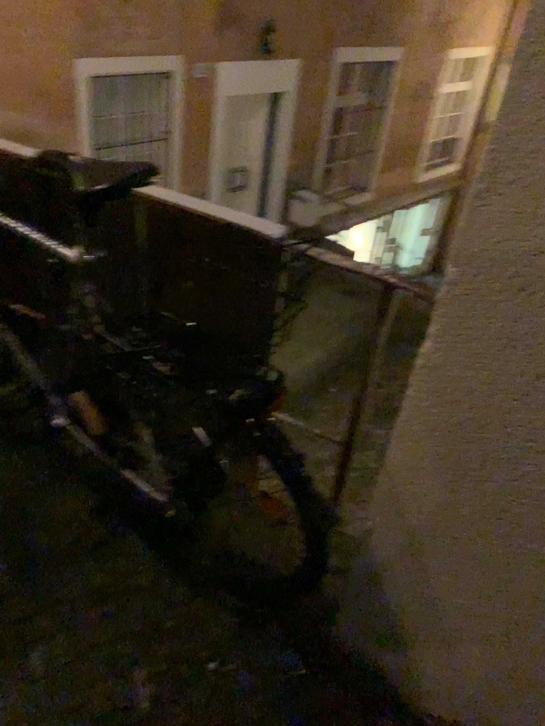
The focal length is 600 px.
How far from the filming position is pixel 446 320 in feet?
3.02

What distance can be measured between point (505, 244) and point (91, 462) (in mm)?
1441

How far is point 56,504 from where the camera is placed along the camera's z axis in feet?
5.64

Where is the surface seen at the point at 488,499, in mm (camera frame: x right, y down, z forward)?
(364, 242, 1013)

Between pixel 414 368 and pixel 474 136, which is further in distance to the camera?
pixel 414 368

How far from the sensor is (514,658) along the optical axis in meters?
1.11

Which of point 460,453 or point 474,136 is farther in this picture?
point 460,453

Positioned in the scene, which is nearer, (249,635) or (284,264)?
(284,264)

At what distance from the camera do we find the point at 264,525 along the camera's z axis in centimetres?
165

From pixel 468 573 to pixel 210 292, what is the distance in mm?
845

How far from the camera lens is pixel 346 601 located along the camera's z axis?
5.13 ft

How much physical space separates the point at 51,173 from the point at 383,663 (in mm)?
1423

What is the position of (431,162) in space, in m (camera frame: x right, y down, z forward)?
(0.22, -0.27, 0.84)

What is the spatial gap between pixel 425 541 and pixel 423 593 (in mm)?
144

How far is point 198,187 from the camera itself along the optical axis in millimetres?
1387

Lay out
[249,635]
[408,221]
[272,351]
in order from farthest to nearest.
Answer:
[249,635] → [272,351] → [408,221]

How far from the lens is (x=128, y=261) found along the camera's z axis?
1.55 m

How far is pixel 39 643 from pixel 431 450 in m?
1.01

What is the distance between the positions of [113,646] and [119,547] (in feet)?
0.93

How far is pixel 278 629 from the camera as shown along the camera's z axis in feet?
4.90

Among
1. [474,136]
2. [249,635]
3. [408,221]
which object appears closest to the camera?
[474,136]

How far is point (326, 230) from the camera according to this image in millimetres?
1206

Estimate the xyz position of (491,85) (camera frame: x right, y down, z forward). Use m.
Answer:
(0.27, -0.33, 0.74)
